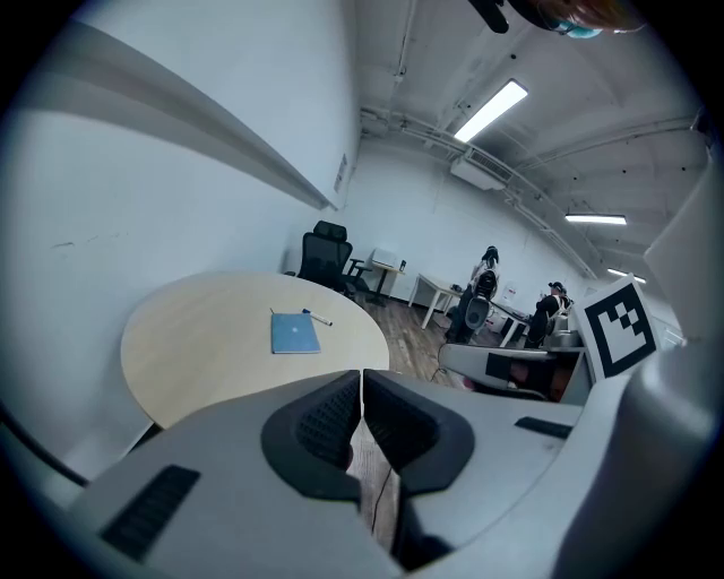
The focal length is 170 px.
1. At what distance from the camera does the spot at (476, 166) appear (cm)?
240 cm
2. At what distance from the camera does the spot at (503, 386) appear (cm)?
11 cm
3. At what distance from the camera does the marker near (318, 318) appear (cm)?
72 cm
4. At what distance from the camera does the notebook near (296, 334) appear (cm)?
58 cm
